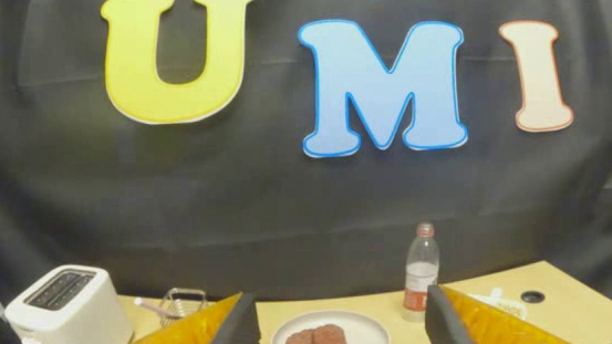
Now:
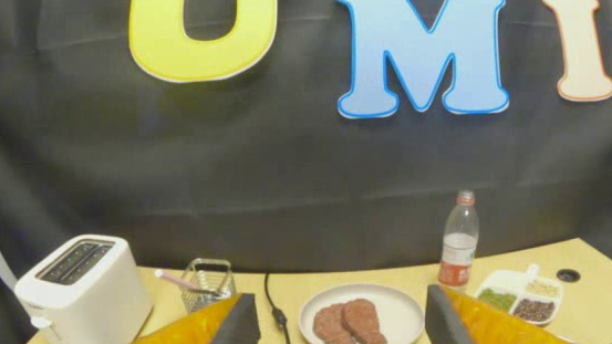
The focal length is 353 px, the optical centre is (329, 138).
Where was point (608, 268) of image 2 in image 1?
[573, 287]
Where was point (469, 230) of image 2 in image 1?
[431, 259]
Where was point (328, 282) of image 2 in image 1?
[298, 309]
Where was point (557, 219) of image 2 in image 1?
[519, 245]
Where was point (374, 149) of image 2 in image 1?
[339, 186]
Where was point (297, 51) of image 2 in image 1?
[264, 92]
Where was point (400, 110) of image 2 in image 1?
[362, 148]
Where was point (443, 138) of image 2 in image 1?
[404, 174]
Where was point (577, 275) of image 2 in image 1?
[541, 296]
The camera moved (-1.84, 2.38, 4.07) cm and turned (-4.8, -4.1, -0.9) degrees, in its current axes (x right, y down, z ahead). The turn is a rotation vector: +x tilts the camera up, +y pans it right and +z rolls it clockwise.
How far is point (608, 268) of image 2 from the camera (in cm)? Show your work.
In image 1: (573, 287)
Lens distortion: too large to triangulate
Estimated depth ≈ 53.5 cm
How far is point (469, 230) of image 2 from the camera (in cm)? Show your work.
In image 1: (431, 259)
Lens distortion: too large to triangulate
Estimated depth ≈ 54.9 cm
